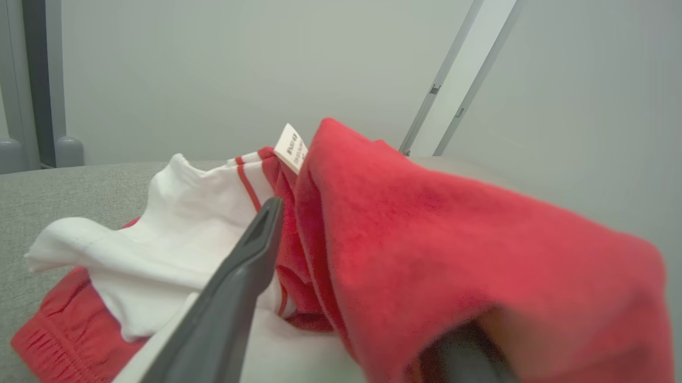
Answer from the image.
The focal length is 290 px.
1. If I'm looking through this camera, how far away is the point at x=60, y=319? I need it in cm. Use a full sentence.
The point at x=60, y=319 appears at a camera distance of 11.8 centimeters.
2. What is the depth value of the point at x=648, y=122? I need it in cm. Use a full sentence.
From where the picture was taken, the point at x=648, y=122 is about 70.4 centimeters away.
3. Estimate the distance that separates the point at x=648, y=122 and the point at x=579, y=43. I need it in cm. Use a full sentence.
The estimated distance from the point at x=579, y=43 to the point at x=648, y=122 is 29.1 centimeters.
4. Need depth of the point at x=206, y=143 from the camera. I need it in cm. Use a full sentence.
The estimated depth of the point at x=206, y=143 from the camera is 63.7 centimeters.
